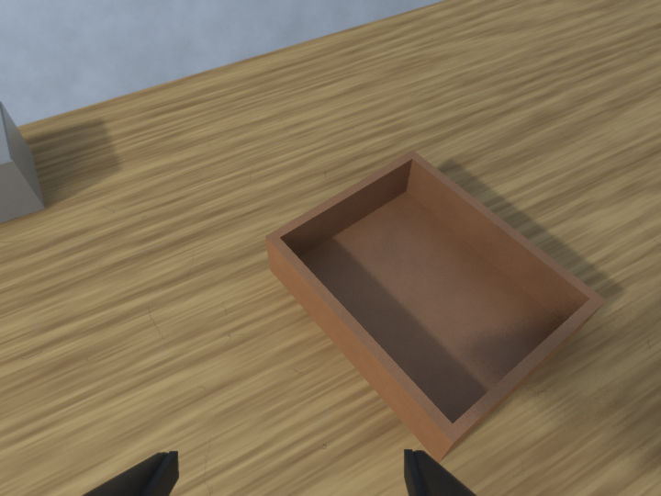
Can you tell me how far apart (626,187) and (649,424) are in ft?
0.46

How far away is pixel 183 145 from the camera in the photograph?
0.30 m

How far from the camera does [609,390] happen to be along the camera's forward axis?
21.7cm

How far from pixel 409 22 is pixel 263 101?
0.475 feet

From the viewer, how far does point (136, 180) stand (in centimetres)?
28.7

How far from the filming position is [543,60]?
36.4cm

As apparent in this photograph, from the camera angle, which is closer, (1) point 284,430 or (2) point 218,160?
(1) point 284,430

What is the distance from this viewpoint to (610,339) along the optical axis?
9.10 inches

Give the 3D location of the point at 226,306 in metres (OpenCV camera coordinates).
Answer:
(-0.049, 0.028, 0.239)

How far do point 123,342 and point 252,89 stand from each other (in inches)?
7.49

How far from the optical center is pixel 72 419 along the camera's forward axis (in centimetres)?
20.6

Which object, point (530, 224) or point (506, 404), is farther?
point (530, 224)

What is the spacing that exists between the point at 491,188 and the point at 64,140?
25.6 centimetres

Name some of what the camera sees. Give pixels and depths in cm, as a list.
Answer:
- tray (429, 296): 24.0 cm

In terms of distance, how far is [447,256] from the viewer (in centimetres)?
25.4

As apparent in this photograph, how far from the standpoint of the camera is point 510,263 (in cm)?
24.1

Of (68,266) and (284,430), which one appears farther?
(68,266)

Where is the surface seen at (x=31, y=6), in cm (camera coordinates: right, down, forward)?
(-29.3, -23.6, 49.4)
